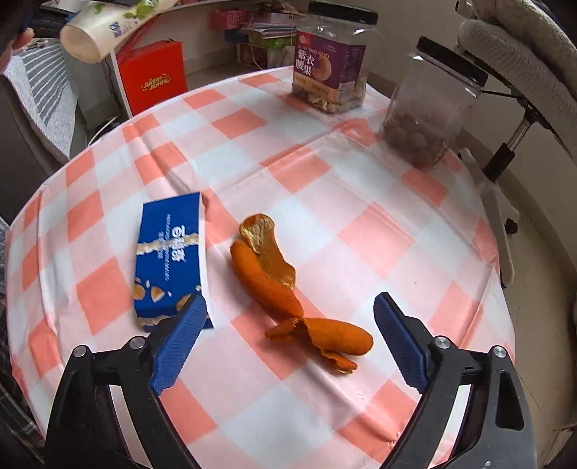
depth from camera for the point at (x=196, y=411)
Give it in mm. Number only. 114
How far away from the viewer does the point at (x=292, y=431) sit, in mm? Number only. 112
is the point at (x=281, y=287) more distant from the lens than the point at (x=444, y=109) nope
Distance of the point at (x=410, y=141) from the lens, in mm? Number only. 248
